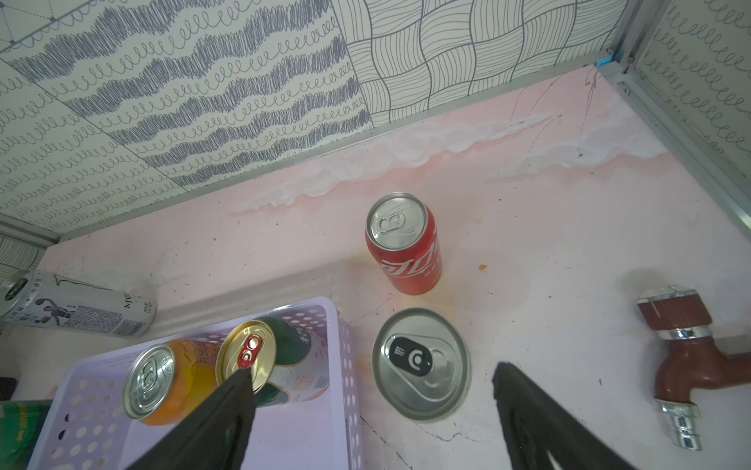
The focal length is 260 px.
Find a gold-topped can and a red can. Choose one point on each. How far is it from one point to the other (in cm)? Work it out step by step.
Gold-topped can: pixel (277, 348), depth ≈ 20.5 cm
Red can: pixel (403, 230), depth ≈ 22.2 cm
Gap across the image ≈ 13.1 cm
Depth gap = 22.2 - 20.5 = 1.7 cm
Distance = √(gap across the image² + depth gap²) = √(13.1² + 1.7²) = 13.2 cm
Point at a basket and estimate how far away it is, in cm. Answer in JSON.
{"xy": [309, 434], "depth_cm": 27.5}
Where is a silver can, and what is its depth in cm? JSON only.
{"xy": [90, 302], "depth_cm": 33.6}
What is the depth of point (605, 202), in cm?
29.3
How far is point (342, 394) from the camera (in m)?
0.208
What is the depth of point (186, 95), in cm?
39.2
